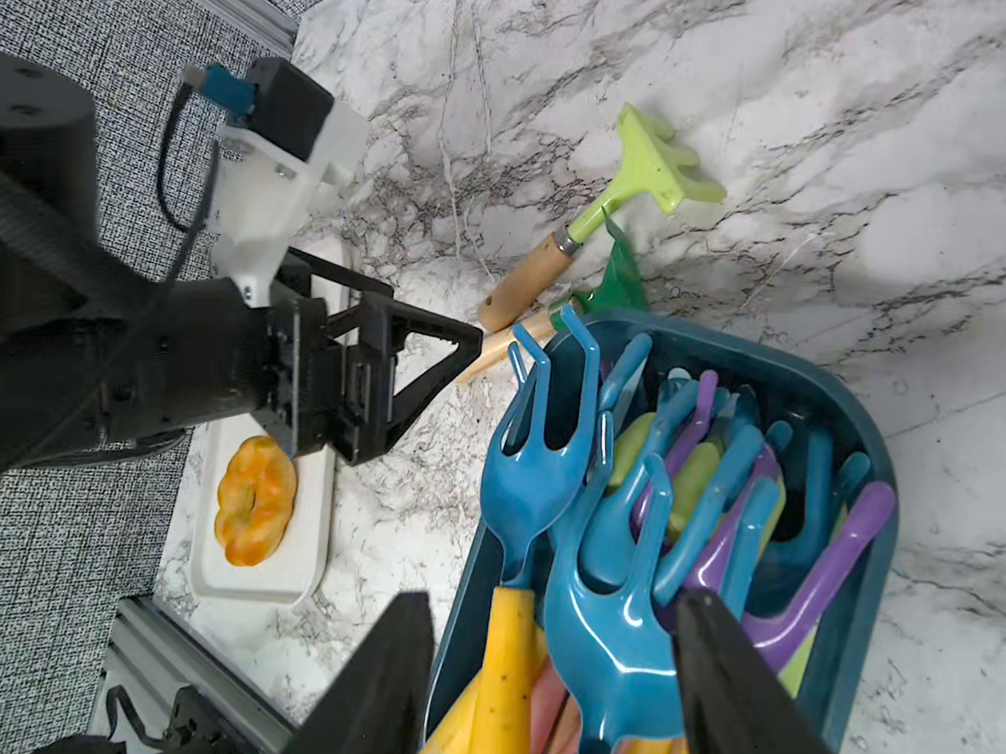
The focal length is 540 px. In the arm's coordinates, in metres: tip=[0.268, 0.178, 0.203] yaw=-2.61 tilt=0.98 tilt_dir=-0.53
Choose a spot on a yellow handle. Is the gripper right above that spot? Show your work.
Yellow handle: pixel (499, 740)
Where the gripper would land: (777, 578)
Error right in the image ≈ -0.093 m
Error up in the image ≈ -0.053 m
Image right, in the arm's axes = (cos(yaw), sin(yaw)) = (cos(-2.61), sin(-2.61)) = (-0.862, -0.507)
Image up, in the arm's axes = (-sin(yaw), cos(yaw)) = (0.507, -0.862)
Move = error right × image right + error up × image up = -0.093 × (-0.862, -0.507) + (-0.053) × (0.507, -0.862) = (0.053, 0.093) m
Goal = tip + move = (0.268, 0.178) + (0.053, 0.093) = (0.321, 0.271) m
Length of the move = √(0.053² + 0.093²) = 0.107 m
Lined up (within 0.02 m)? 0.107 ≥ 0.02, so no
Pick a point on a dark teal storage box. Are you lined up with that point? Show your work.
Dark teal storage box: pixel (805, 395)
Where the gripper would land: (777, 578)
Error right in the image ≈ 0.019 m
Error up in the image ≈ 0.064 m
Image right, in the arm's axes = (cos(yaw), sin(yaw)) = (cos(-2.61), sin(-2.61)) = (-0.862, -0.507)
Image up, in the arm's axes = (-sin(yaw), cos(yaw)) = (0.507, -0.862)
Move = error right × image right + error up × image up = 0.019 × (-0.862, -0.507) + 0.064 × (0.507, -0.862) = (0.016, -0.065) m
Goal = tip + move = (0.268, 0.178) + (0.016, -0.065) = (0.284, 0.113) m
Length of the move = √(0.016² + (-0.065)²) = 0.067 m
Lined up (within 0.02 m)? 0.067 ≥ 0.02, so no
